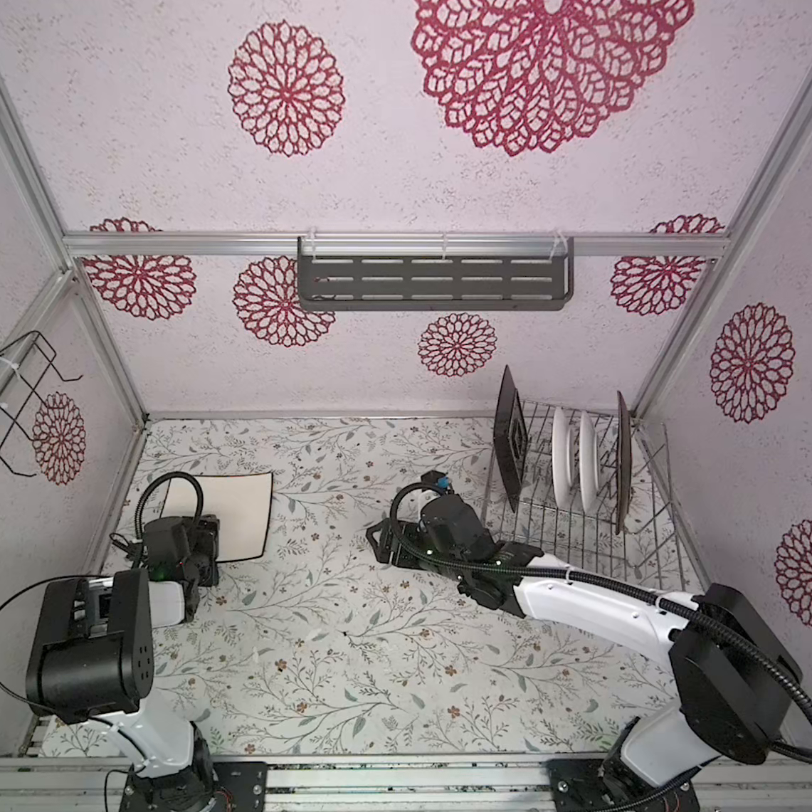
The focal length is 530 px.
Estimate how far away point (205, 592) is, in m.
0.956
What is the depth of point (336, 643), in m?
0.901
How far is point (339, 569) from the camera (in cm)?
98.7
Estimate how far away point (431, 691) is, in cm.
85.0
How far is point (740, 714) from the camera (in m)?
0.438
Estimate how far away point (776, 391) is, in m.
0.882
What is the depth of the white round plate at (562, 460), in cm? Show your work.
Actual size ≈ 17.9 cm
Edges: (562, 412), (562, 507)
Size in the image = 507 - 412 = 95 px
Depth = focal length * actual size / size in the image = 530 * 17.9 / 95 = 99.9 cm
